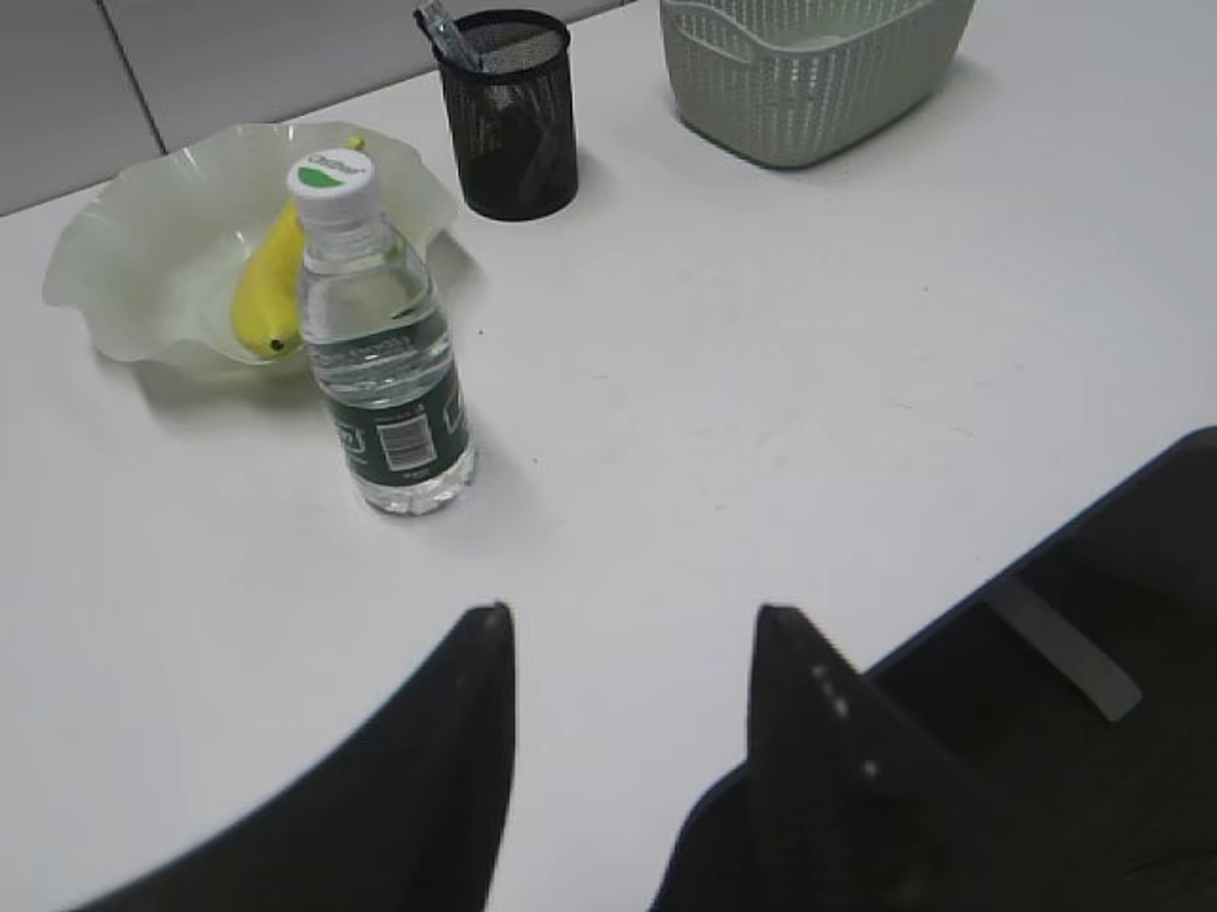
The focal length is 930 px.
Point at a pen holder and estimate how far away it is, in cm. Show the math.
Pixel: (506, 114)
Endpoints: (449, 118), (571, 111)
Size in pixels = √((571 - 449)² + (118 - 111)²) = 122 px
Real size ≈ 7.4 cm
Distance from the camera = focal length · real size / size in pixels = 930 · 7.4 / 122 = 56.4 cm
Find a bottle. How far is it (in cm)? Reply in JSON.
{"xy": [383, 342], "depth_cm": 35.7}
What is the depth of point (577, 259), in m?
0.57
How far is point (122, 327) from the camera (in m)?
0.50
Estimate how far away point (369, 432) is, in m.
0.39
